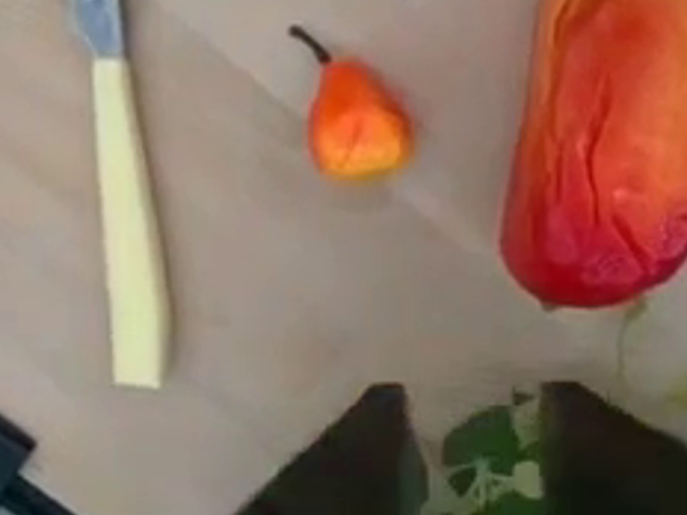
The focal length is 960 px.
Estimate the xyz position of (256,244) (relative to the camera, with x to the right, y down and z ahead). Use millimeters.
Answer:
(-28, -4, 313)

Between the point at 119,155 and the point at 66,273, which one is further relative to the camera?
the point at 66,273

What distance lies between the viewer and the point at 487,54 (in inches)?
10.81

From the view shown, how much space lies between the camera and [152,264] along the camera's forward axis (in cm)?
31.5

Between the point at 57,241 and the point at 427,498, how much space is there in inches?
5.92

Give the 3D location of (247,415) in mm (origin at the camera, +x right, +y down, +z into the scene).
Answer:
(-34, 56, 340)

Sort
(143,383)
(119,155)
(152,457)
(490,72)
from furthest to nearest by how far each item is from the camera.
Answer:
(152,457)
(143,383)
(119,155)
(490,72)

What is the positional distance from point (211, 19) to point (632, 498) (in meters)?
0.24

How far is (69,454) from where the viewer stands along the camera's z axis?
36.4 centimetres

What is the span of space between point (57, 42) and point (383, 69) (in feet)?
0.34

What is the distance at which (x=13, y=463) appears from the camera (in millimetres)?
363

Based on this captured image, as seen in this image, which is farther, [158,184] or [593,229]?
[158,184]

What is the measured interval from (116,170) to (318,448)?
23.2cm

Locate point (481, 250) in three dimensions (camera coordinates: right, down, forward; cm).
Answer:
(4.3, -0.2, 29.8)

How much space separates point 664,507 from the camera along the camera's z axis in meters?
0.07

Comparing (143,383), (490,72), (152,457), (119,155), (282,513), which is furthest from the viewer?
(152,457)

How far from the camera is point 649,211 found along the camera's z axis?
0.23m

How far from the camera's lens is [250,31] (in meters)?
0.29

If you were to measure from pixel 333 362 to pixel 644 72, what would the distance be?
14.9 centimetres

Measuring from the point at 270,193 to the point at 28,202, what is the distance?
8.4cm

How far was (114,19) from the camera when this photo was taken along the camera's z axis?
28.7 centimetres

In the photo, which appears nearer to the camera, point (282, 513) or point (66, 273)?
point (282, 513)

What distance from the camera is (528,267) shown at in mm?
255
